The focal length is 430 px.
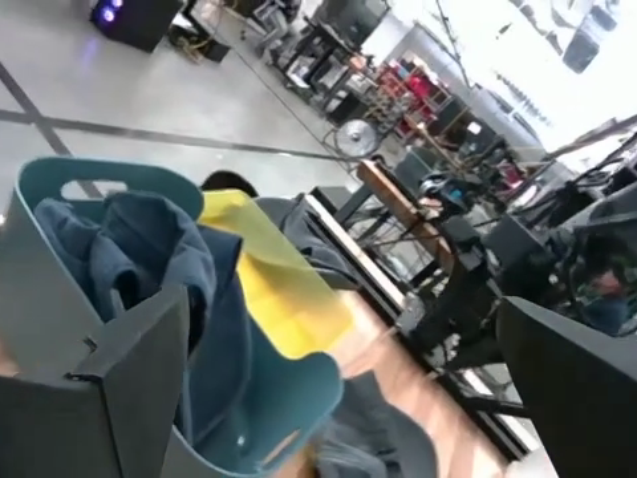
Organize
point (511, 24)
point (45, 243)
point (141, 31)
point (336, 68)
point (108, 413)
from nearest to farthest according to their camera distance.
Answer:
point (108, 413) → point (45, 243) → point (141, 31) → point (511, 24) → point (336, 68)

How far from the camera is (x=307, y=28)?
204.65 inches

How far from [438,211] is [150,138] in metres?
1.782

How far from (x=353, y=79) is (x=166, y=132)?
2968 millimetres

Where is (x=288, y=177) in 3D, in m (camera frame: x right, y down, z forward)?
(-0.255, -0.534, 3.748)

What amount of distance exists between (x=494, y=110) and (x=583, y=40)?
3.470 ft

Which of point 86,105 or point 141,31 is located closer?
point 86,105

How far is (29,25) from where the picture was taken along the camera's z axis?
2.609 m

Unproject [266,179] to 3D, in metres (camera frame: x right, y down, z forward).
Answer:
(-0.400, -0.453, 3.333)

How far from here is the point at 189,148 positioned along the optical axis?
2.913 m

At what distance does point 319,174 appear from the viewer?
442.9cm

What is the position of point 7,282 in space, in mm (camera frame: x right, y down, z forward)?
(-224, 31, 316)

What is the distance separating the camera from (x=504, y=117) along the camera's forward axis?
4.774 metres

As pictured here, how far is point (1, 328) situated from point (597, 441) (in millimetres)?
398

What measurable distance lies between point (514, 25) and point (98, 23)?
4056 millimetres

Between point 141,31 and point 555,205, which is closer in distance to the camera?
point 555,205

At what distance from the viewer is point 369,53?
199.73 inches

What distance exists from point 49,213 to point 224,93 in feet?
13.985

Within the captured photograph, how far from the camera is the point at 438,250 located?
1837mm

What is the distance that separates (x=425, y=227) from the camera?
74.54 inches

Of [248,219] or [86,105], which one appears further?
[86,105]

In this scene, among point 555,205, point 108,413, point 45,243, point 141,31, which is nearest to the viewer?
point 108,413

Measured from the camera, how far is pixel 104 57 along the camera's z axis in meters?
3.009
